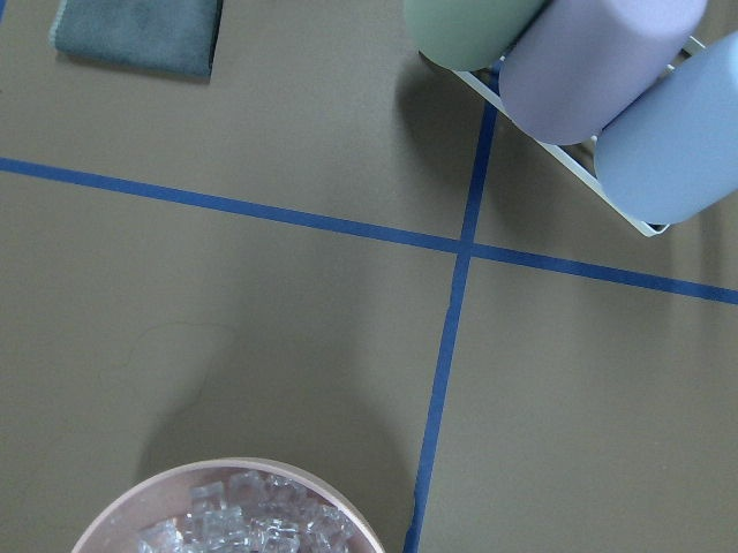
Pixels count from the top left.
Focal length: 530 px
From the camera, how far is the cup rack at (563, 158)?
approximately 0.388 m
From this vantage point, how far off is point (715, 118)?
approximately 0.249 m
